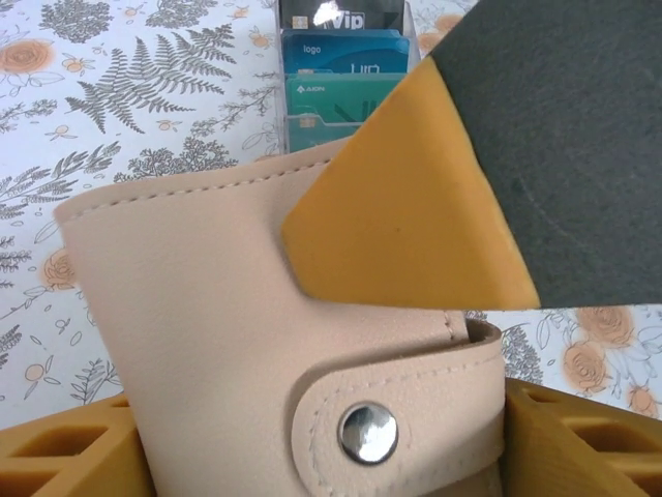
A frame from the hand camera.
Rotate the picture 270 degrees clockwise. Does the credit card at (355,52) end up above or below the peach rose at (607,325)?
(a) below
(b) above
(a)
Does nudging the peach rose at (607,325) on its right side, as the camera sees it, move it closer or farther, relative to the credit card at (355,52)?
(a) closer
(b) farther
(a)
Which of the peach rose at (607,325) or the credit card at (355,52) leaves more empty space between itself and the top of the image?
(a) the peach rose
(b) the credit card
(a)
